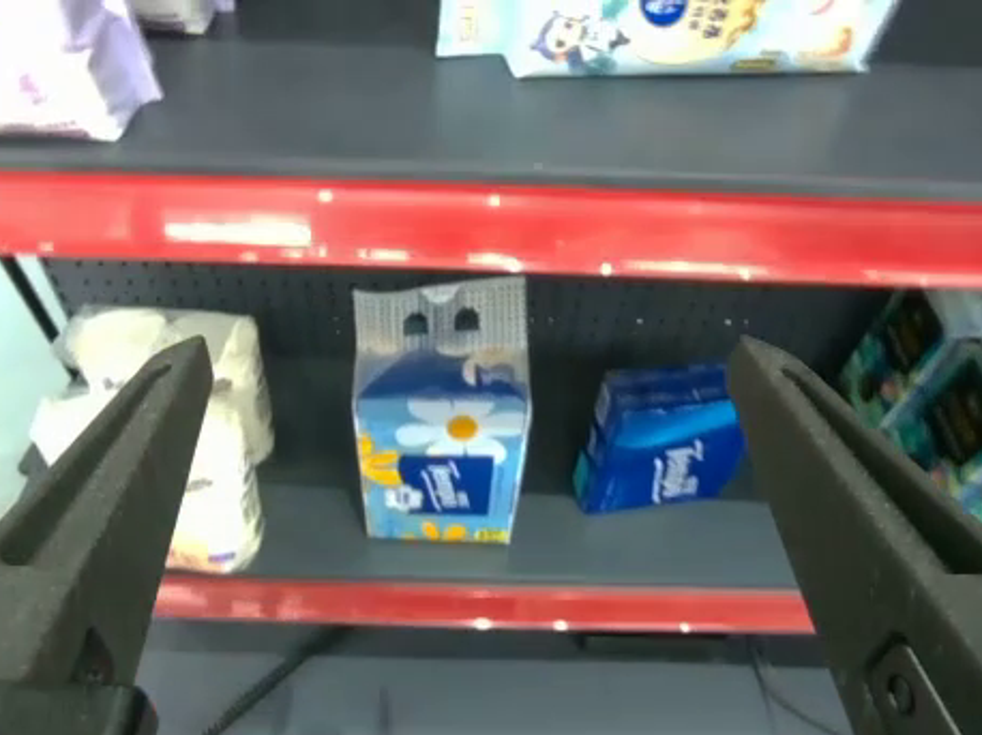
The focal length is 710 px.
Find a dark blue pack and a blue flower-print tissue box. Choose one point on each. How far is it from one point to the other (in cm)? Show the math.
Dark blue pack: at (670, 438), depth ≈ 60.3 cm
Blue flower-print tissue box: at (442, 438), depth ≈ 55.0 cm
Gap across the image ≈ 19.5 cm
Depth gap = 60.3 - 55.0 = 5.3 cm
Distance = √(gap across the image² + depth gap²) = √(19.5² + 5.3²) = 20.2 cm
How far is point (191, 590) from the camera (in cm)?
65.0
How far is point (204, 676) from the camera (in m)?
0.96
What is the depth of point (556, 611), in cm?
63.7
